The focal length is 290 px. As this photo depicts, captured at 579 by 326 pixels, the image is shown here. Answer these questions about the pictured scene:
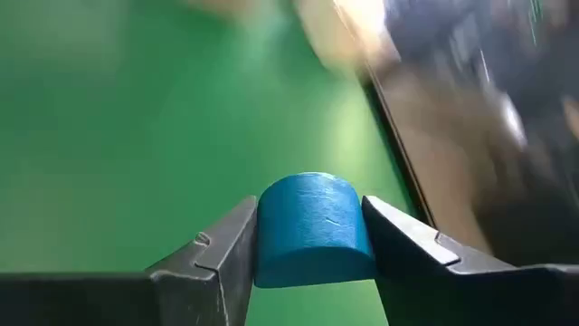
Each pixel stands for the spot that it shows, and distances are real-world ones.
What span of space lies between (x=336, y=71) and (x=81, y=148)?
46.4 centimetres

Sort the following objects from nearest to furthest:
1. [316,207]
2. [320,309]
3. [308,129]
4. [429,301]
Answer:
[429,301]
[316,207]
[320,309]
[308,129]

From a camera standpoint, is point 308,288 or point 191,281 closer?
point 191,281

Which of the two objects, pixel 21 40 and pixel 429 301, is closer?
pixel 429 301

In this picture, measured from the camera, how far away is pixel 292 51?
0.53 meters

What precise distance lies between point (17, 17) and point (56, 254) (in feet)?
0.78

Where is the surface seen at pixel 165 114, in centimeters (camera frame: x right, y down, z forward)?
(-13.7, -5.3, 32.3)

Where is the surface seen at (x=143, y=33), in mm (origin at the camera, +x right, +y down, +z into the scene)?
(-180, -159, 360)

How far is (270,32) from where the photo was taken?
1.714ft

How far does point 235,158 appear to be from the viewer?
348mm

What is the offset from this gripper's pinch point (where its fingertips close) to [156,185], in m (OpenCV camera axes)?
(-0.139, 0.003, 0.172)

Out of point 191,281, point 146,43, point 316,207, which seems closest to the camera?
point 191,281

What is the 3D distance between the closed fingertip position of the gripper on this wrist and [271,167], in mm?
267

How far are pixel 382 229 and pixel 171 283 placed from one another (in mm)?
65

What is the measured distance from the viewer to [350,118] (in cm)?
53.3

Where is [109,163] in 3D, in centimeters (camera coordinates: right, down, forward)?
(-16.5, 0.1, 26.7)

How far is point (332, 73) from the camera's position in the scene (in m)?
0.57

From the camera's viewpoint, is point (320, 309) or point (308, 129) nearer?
point (320, 309)

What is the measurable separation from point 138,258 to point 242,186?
5.05 inches

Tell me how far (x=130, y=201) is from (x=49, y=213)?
0.06 m

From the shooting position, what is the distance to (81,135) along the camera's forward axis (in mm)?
265

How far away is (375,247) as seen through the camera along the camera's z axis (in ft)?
0.30

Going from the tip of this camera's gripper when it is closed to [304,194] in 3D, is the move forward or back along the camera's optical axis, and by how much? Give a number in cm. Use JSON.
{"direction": "back", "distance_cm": 1.9}

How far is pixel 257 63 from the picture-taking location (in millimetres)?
458

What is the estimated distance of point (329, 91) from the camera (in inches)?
21.10

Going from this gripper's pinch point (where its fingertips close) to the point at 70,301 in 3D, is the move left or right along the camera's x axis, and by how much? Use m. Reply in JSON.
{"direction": "left", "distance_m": 0.036}

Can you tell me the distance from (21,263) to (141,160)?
0.12m
